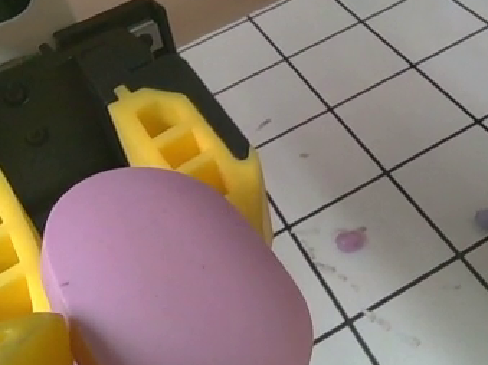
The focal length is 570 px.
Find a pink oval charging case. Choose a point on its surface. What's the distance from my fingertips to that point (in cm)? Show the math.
Where the fingertips would meet: pixel (288, 340), depth ≈ 9.3 cm
Pink oval charging case: pixel (184, 312), depth ≈ 9.5 cm
Ahead = object depth - fingertip depth = 9.5 - 9.3 = 0.2 cm
Right of the fingertips ≈ -1.7 cm
Down from the fingertips ≈ -0.4 cm
Total distance = sqrt(ahead^2 + right^2 + down^2) = sqrt(0.2^2 + (-1.7)^2 + (-0.4)^2) = 1.8 cm
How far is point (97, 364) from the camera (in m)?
0.089
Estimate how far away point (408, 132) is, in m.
0.530
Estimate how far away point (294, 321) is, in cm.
10.0
